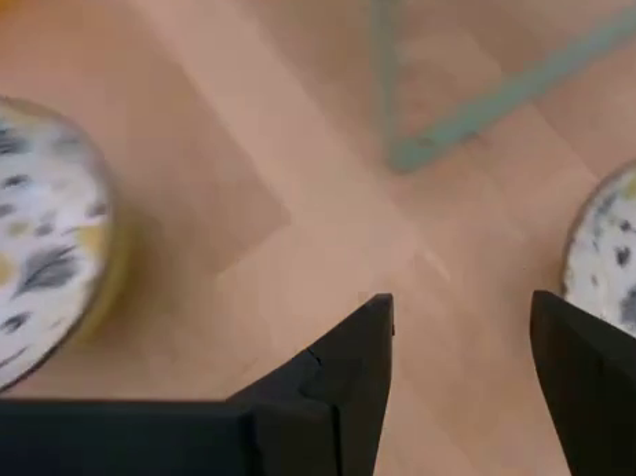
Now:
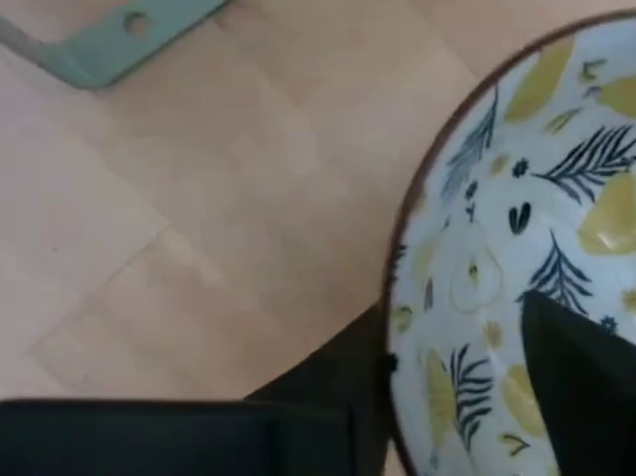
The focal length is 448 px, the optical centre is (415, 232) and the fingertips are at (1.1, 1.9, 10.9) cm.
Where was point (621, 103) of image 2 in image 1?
out of view
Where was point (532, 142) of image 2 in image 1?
[632, 212]
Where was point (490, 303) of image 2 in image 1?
[604, 303]
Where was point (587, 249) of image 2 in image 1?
out of view
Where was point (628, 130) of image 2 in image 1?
out of view
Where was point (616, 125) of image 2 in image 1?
out of view
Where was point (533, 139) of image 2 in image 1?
[633, 210]
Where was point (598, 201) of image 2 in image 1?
out of view
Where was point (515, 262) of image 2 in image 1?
[619, 282]
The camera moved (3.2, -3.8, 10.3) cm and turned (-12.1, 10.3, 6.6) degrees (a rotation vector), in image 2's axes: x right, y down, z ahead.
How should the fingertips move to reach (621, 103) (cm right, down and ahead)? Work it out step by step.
In image 1: out of view, so can't triangulate
Depth by eye ≈ 10.9 cm
Right of the camera = (x - centre x) * depth / focal length = (621 - 415) * 10.9 / 448 = 5.0 cm
Down from the camera = (y - centre y) * depth / focal length = (103 - 232) * 10.9 / 448 = -3.1 cm
Offset = (right, down, depth) - fingertips = (5.0, -3.1, 10.9) - (1.1, 1.9, 10.9) = (3.9, -5.0, 0.0) cm
If I closed now, would that point be between the fingertips? no
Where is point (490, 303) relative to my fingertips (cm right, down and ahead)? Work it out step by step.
In image 1: (604, 303)
Lens distortion: small
Corrected for the turn = (604, 303) rotated by (12.1, -10.3, -6.6) degrees = (515, 190)
Disparity in y = 190 - 303 = -113 px
Pixels from centre = 190 - 232 = -42 px
Depth = (focal length * move down - pixels from centre * move ahead) / disparity = (448 * (-3.8) - (-42) * 10.3) / (-113) = (-1702.4 - (-432.6)) / (-113) = -1269.8 / (-113) = 11.2 cm
Right of the camera = (x - centre x) * depth / focal length = (490 - 415) * 11.2 / 448 = 1.9 cm
Down from the camera = (y - centre y) * depth / focal length = (303 - 232) * 11.2 / 448 = 1.8 cm
Offset = (right, down, depth) - fingertips = (1.9, 1.8, 11.2) - (1.1, 1.9, 10.9) = (0.8, -0.1, 0.3) cm
If I closed now, would that point be between the fingertips? yes
